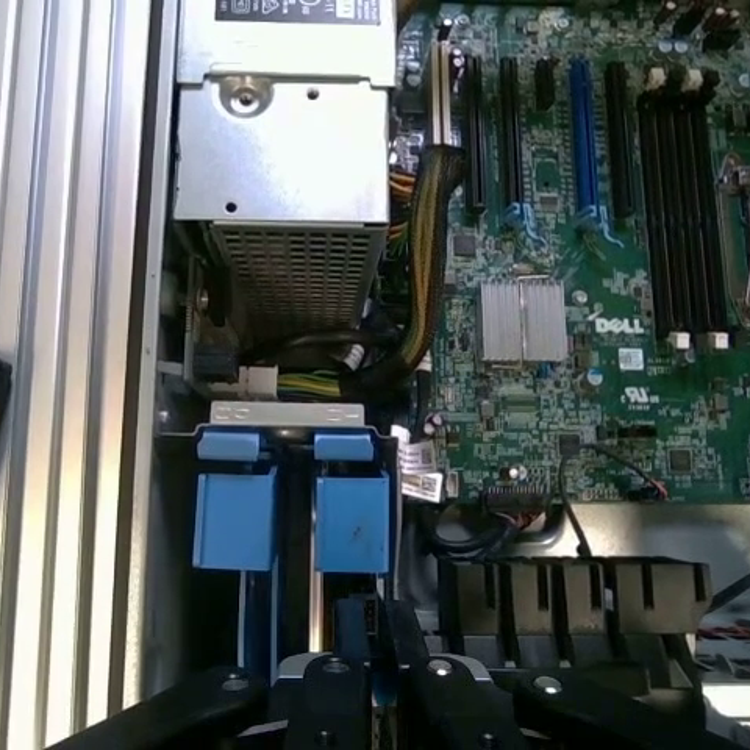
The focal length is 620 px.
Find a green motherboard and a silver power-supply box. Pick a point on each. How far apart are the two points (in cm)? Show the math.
Green motherboard: pixel (710, 417), depth ~ 31.8 cm
Silver power-supply box: pixel (286, 82), depth ~ 18.3 cm
Difference across the image ~ 23.8 cm
Depth difference = 31.8 - 18.3 = 13.5 cm
Total distance = sqrt(difference across the image**2 + depth difference**2) = sqrt(23.8**2 + 13.5**2) = 27.4 cm
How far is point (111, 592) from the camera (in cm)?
31.9
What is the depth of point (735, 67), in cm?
35.0
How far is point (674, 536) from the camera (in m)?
0.317
